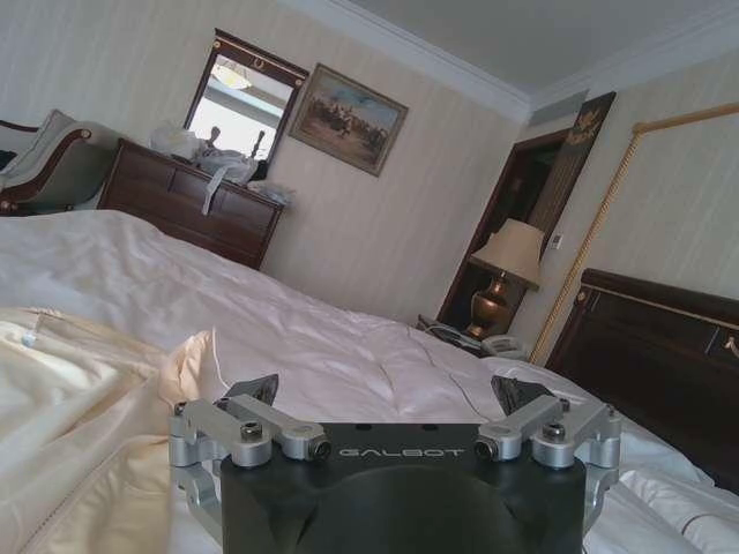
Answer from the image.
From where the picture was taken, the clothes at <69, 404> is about 0.53 metres away.
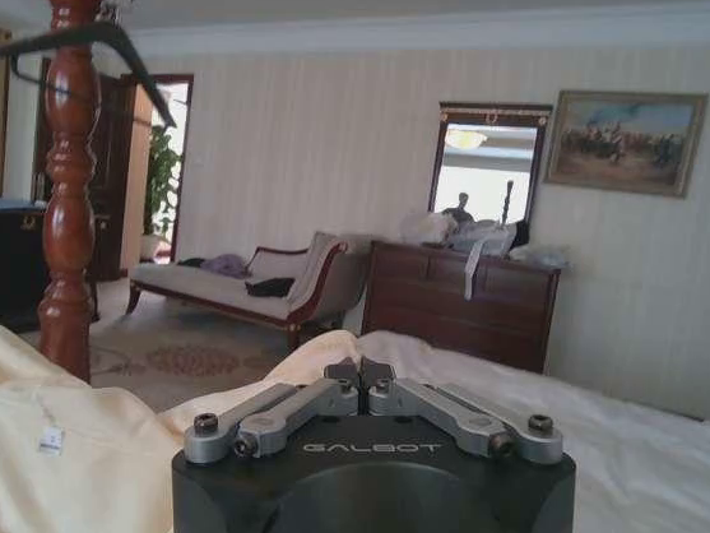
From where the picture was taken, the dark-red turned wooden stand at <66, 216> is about 0.82 metres away.
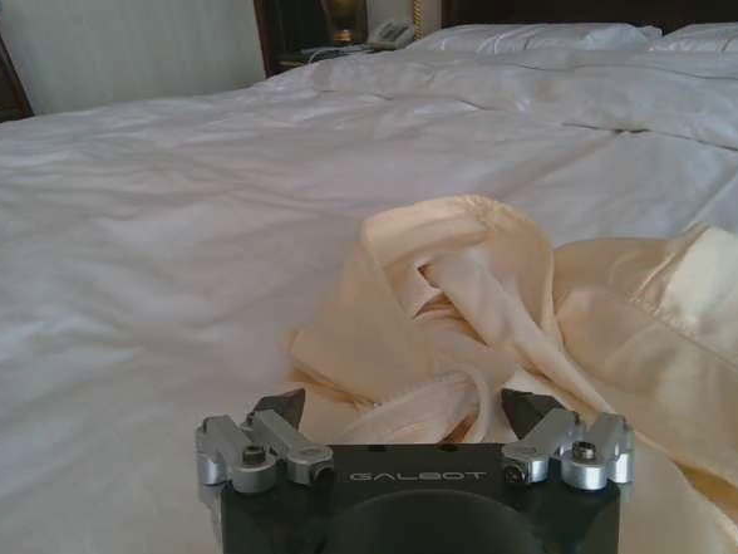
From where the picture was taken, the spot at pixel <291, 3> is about 3.48 metres away.
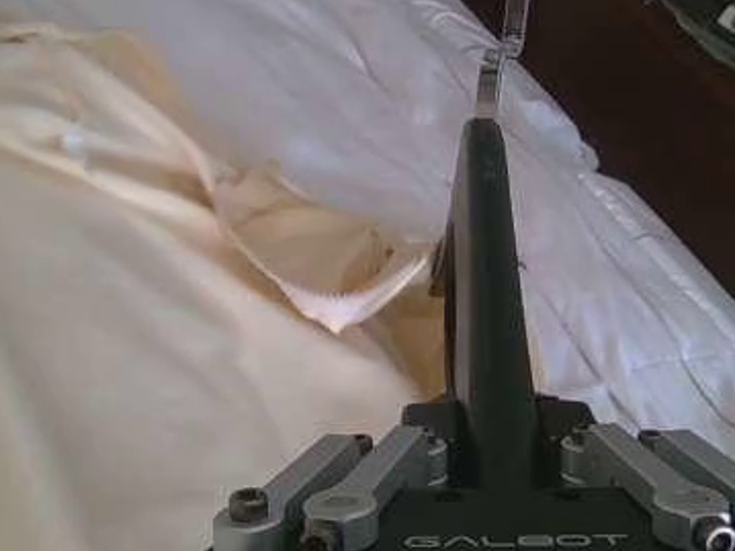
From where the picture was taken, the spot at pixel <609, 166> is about 1.94 metres away.
